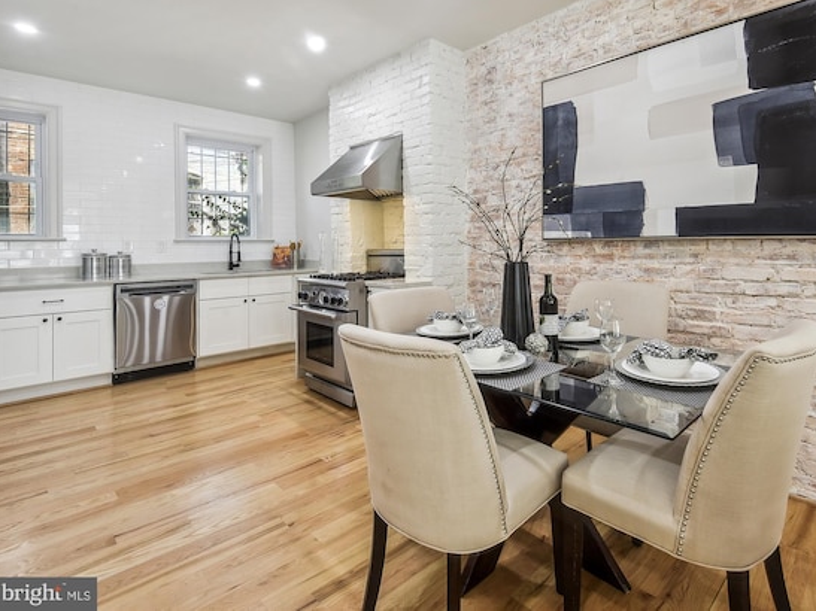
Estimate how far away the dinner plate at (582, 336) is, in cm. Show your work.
Opposite edges: (559, 341), (600, 332)
True size ≈ 17.9 cm
Size in the image = √((600 - 559)² + (341 - 332)²) = 42 px
Focal length ≈ 460 px
Distance from the camera = focal length · true size / size in the image = 460 · 17.9 / 42 = 196.0 cm
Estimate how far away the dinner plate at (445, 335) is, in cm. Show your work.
Opposite edges: (415, 330), (481, 331)
True size ≈ 29.9 cm
Size in the image = √((481 - 415)² + (331 - 330)²) = 66 px
Distance from the camera = focal length · true size / size in the image = 460 · 29.9 / 66 = 208.4 cm
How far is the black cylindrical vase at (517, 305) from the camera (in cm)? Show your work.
Opposite edges: (520, 261), (520, 349)
True size ≈ 35.9 cm
Size in the image = 349 - 261 = 88 px
Distance from the camera = focal length · true size / size in the image = 460 · 35.9 / 88 = 187.7 cm
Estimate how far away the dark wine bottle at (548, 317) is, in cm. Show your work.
Opposite edges: (549, 273), (553, 361)
True size ≈ 34.5 cm
Size in the image = √((553 - 549)² + (361 - 273)²) = 88 px
Distance from the camera = focal length · true size / size in the image = 460 · 34.5 / 88 = 180.3 cm
